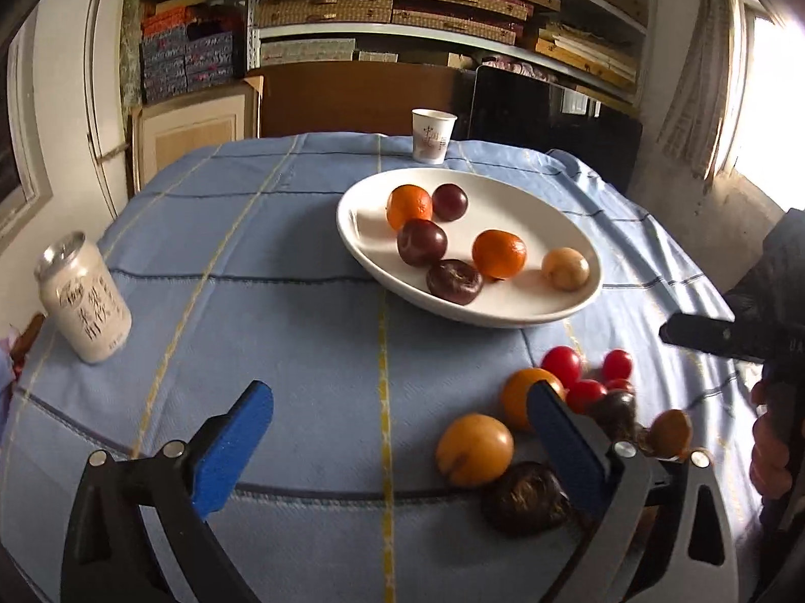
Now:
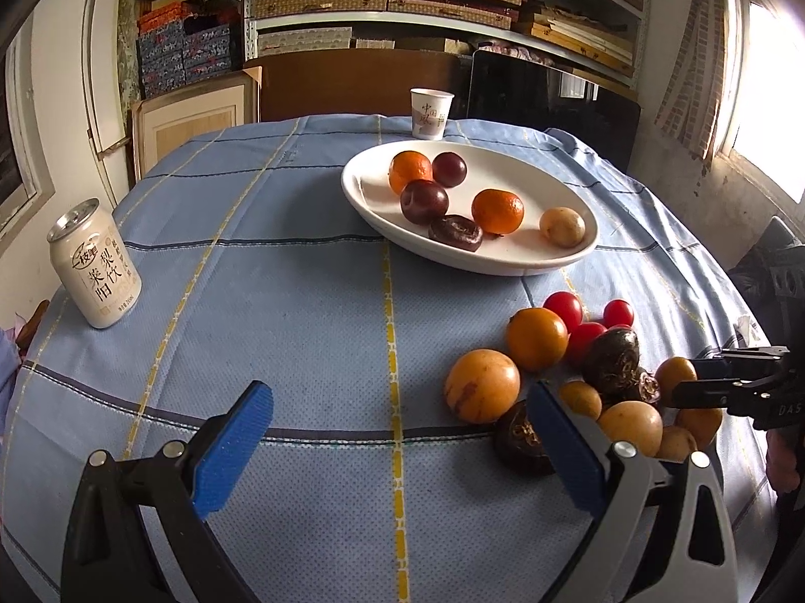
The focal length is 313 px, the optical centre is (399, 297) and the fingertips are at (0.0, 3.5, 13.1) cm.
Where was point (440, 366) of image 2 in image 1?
[434, 427]
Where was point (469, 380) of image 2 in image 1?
[461, 450]
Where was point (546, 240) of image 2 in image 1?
[547, 282]
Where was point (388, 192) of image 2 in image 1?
[385, 228]
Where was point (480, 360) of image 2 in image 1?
[472, 428]
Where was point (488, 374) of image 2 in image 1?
[481, 444]
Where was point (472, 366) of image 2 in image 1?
[465, 436]
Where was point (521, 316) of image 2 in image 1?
[518, 378]
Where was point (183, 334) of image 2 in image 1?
[174, 380]
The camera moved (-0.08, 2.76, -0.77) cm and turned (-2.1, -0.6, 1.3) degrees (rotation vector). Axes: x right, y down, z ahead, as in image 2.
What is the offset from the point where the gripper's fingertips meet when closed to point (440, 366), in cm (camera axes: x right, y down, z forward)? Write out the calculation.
Same point in image 1: (434, 427)
Lens distortion: too large to triangulate
Estimated depth ≈ 18.0 cm
Right of the camera = (x - centre x) × depth / focal length = (440 - 399) × 18.0 / 313 = 2.4 cm
Down from the camera = (y - centre y) × depth / focal length = (366 - 297) × 18.0 / 313 = 4.0 cm
Offset = (right, down, depth) - fingertips = (2.4, 4.0, 18.0) - (0.0, 3.5, 13.1) = (2.4, 0.5, 4.9) cm
Between the fingers? no
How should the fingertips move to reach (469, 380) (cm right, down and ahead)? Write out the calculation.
Same point in image 1: (461, 450)
Lens distortion: too large to triangulate
Estimated depth ≈ 14.5 cm
Right of the camera ≈ 3.4 cm
Down from the camera ≈ 4.0 cm
Offset = (right, down, depth) - fingertips = (3.4, 4.0, 14.5) - (0.0, 3.5, 13.1) = (3.4, 0.5, 1.4) cm
Between the fingers? maybe
